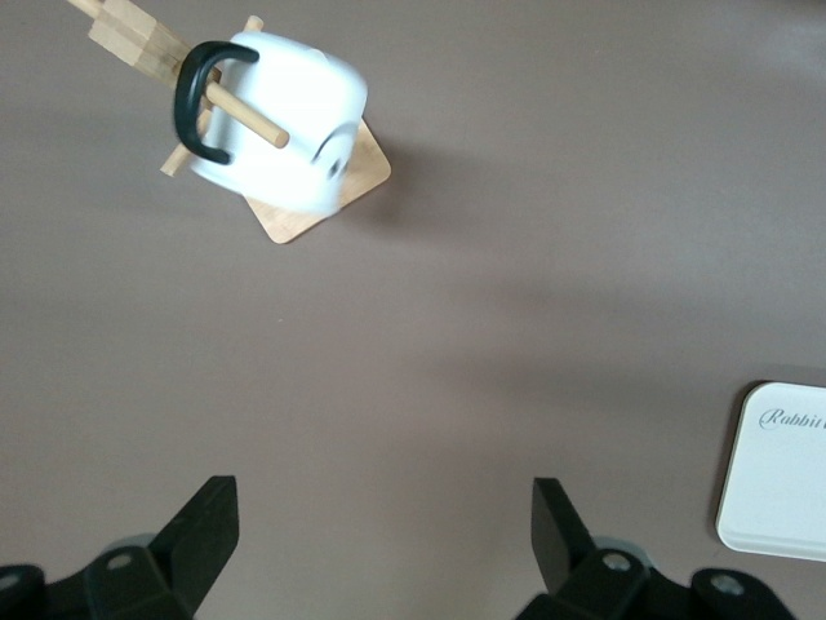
> 23 cm: is the cup wider than that?
No.
> How far is the cup from where the picture was taken? Measure in centimetres.
28.1
> How far back from the lens is the handle at <196, 67>? Measure in centimetres.
25.6
